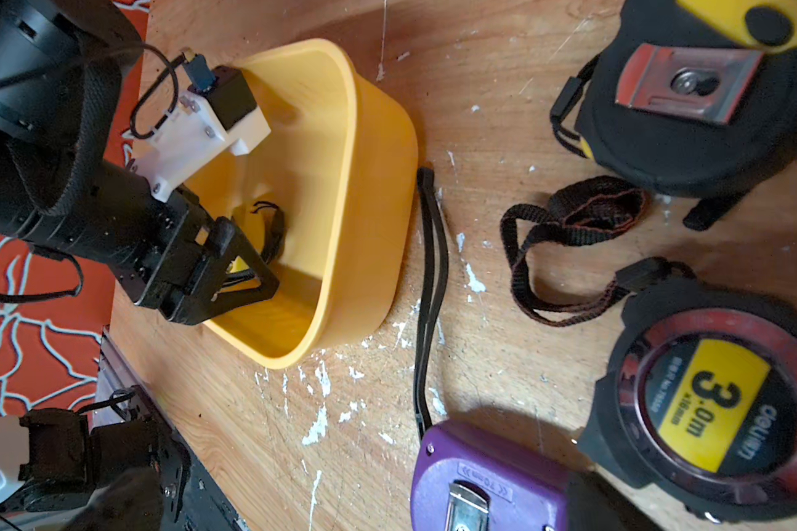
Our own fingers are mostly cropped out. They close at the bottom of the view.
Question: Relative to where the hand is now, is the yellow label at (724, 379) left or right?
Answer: Confirmed: right.

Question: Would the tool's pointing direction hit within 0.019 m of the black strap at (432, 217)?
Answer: No.

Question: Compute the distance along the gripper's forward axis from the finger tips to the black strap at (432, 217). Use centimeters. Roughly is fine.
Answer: That'd be 15 cm.

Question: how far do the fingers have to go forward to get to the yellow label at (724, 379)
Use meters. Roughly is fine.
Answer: Still 0.03 m.

